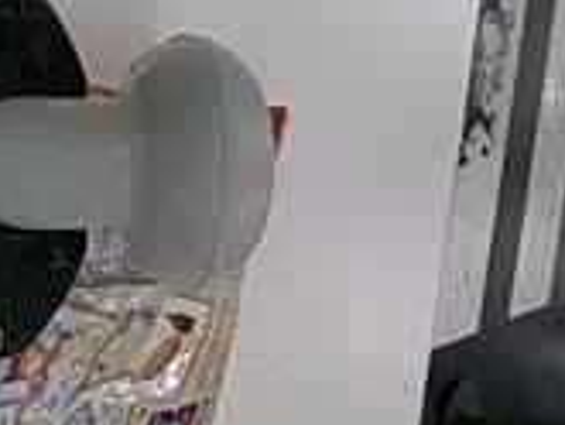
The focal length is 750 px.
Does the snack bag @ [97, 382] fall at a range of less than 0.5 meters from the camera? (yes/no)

yes

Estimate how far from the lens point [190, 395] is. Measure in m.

about 0.310 meters

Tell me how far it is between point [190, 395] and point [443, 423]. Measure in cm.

about 247.3 centimeters

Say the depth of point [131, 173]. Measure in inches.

about 8.0 inches

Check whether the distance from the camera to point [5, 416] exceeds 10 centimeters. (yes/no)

yes

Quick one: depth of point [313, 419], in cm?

about 48.3 centimeters

